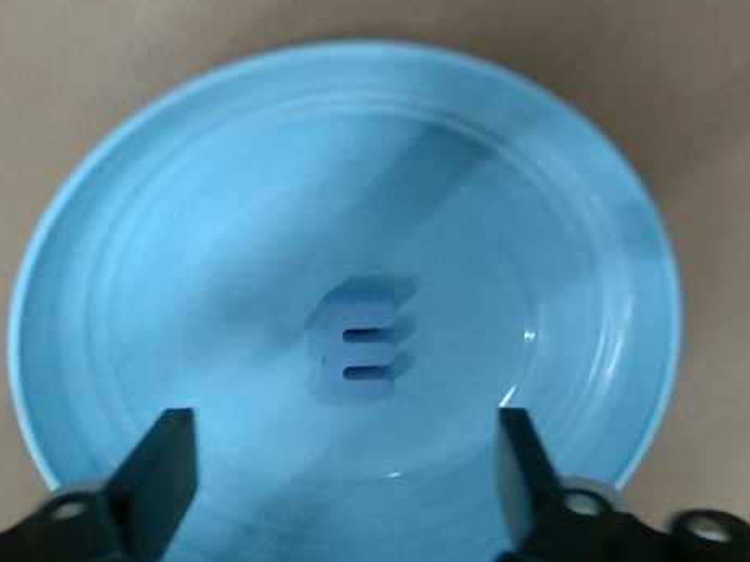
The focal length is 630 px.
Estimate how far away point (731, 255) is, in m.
0.215
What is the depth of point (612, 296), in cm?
19.8
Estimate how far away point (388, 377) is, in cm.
20.2
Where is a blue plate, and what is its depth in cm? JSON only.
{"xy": [153, 220], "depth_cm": 18.2}
